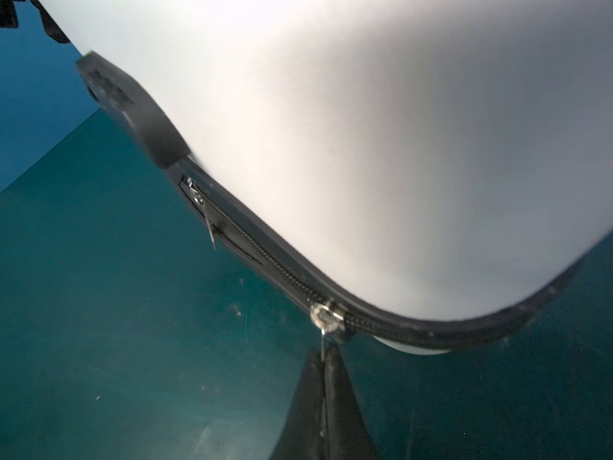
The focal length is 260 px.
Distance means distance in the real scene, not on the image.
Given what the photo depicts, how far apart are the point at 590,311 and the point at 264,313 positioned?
8.84 inches

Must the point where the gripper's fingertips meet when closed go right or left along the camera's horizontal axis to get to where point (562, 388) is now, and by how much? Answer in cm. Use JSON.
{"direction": "right", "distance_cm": 14.7}

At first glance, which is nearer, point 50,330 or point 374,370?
point 374,370

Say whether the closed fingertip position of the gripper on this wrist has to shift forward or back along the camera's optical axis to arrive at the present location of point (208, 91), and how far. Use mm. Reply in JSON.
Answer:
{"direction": "back", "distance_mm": 28}

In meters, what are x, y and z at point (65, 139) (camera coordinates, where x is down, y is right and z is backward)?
(-0.162, -0.456, -0.497)

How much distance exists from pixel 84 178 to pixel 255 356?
40.0cm

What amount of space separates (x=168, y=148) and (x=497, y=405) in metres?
0.217

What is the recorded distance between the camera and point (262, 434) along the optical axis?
17.9cm

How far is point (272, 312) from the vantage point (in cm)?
21.8

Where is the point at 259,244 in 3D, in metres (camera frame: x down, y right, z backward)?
(0.005, -0.018, -0.102)

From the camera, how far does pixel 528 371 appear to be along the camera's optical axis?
15.6 centimetres

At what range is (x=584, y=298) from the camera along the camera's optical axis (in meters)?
0.164

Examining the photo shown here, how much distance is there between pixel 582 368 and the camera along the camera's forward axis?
0.490 feet

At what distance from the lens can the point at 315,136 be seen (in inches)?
2.13

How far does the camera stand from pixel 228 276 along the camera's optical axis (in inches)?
9.74

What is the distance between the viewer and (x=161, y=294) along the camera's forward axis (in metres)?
0.258

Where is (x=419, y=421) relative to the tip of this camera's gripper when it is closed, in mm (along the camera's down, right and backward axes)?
(63, 67, -63)

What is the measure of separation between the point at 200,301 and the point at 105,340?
9.6cm

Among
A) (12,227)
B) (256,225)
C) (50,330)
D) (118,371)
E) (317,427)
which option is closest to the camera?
(317,427)

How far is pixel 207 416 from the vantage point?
195 mm

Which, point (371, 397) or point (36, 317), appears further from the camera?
point (36, 317)

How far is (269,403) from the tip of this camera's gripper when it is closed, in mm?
117

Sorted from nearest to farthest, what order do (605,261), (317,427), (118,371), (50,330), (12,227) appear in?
(317,427) < (605,261) < (118,371) < (50,330) < (12,227)

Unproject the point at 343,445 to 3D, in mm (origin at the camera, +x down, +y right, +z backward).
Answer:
(44, 8, -58)

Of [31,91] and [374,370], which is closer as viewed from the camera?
[374,370]

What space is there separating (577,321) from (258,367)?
0.709ft

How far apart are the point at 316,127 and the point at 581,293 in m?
0.221
